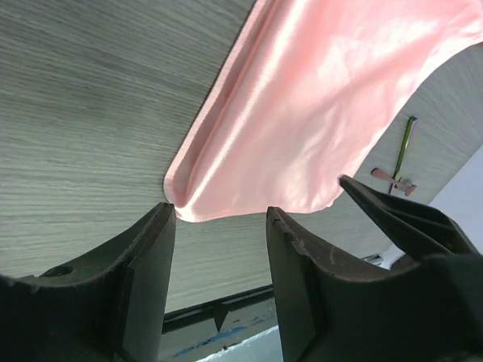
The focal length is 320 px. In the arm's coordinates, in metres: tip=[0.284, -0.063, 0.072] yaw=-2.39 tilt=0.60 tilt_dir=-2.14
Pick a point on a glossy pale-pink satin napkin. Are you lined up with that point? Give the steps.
Glossy pale-pink satin napkin: pixel (333, 50)
Spot straight below the gripper: (161, 141)
Error right in the image ≈ 0.134 m
Error up in the image ≈ 0.026 m
Image right, in the arm's axes = (cos(yaw), sin(yaw)) = (cos(-2.39), sin(-2.39)) = (-0.731, -0.683)
Image up, in the arm's axes = (-sin(yaw), cos(yaw)) = (0.683, -0.731)
Move = error right × image right + error up × image up = 0.134 × (-0.731, -0.683) + 0.026 × (0.683, -0.731) = (-0.080, -0.111) m
New position = tip + move = (0.284, -0.063) + (-0.080, -0.111) = (0.204, -0.174) m
Length of the move = √((-0.080)² + (-0.111)²) = 0.137 m
Lined up (within 0.02 m)? 0.137 ≥ 0.02, so no
